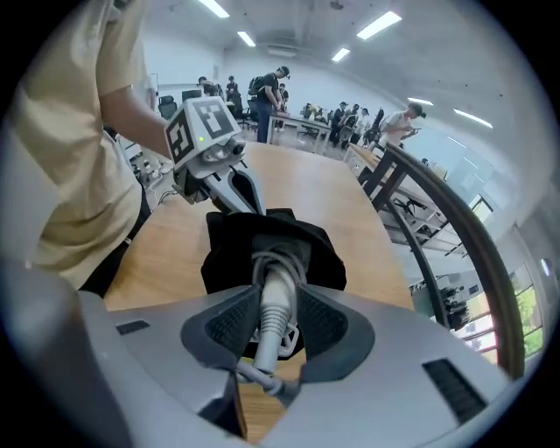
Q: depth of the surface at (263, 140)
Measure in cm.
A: roughly 271.5 centimetres
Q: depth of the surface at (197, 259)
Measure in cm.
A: roughly 25.1 centimetres
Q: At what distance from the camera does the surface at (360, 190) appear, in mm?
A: roughly 595 millimetres
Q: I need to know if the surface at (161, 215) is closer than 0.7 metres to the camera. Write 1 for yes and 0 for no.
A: 1
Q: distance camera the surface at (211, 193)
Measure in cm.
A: roughly 17.2 centimetres
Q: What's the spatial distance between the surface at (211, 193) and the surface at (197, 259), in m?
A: roughly 0.165 metres
